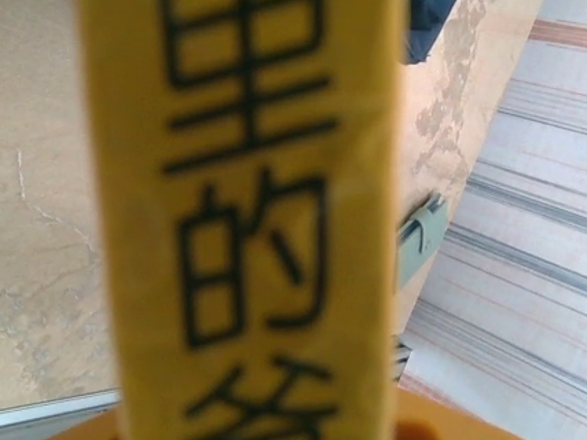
- In this photo, does pixel [51, 303] lie less than 30 cm from the point the shot was taken from? Write 1 for yes and 0 for no.
- 1
- How much distance separates the camera from pixel [479, 437], in cm?
- 6.9 cm.
- Nearer to camera: pixel [83, 283], or pixel [476, 289]?
- Pixel [83, 283].
- Quick one: pixel [540, 323] or pixel [65, 79], which is farther out from the camera?
- Pixel [540, 323].
- How far back from the lens is pixel [458, 246], in cm?
- 76.4 cm.
- If you stretched a string from pixel [476, 289] straight to pixel [458, 246], how long would it be, in cm?
- 6.2 cm.
